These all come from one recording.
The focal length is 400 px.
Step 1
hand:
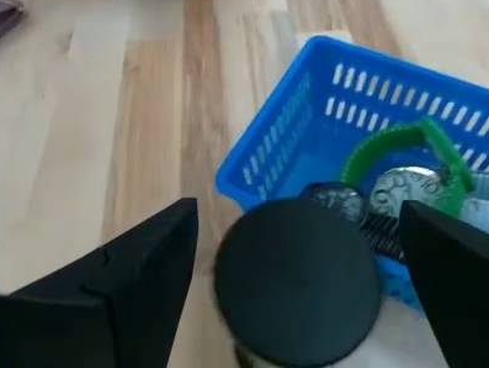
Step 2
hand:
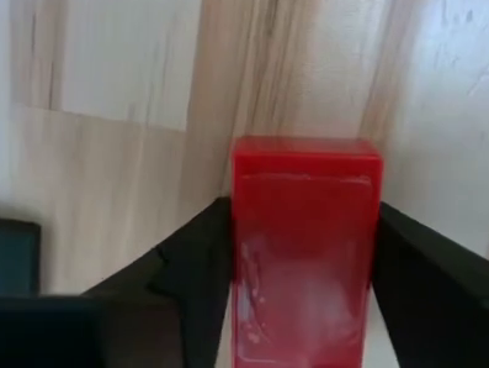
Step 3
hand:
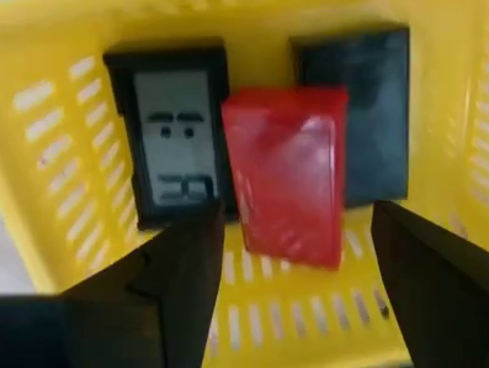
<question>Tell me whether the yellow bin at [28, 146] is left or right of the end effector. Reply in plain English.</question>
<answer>Should be left.</answer>
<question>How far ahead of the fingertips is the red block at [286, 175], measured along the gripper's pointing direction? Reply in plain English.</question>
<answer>Looks like 12 mm.</answer>
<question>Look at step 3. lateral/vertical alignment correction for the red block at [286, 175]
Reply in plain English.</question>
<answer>3 mm to the left and 7 mm up, then it's aligned.</answer>
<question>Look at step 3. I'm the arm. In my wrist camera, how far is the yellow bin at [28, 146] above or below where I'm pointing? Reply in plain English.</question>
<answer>Around 25 mm up, I think.</answer>
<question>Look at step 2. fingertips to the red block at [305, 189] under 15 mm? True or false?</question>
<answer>false</answer>
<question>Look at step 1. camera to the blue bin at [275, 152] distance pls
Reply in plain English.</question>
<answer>Maybe 214 mm.</answer>
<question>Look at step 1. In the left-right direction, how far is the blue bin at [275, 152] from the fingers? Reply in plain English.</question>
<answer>Looks like 4 mm to the left.</answer>
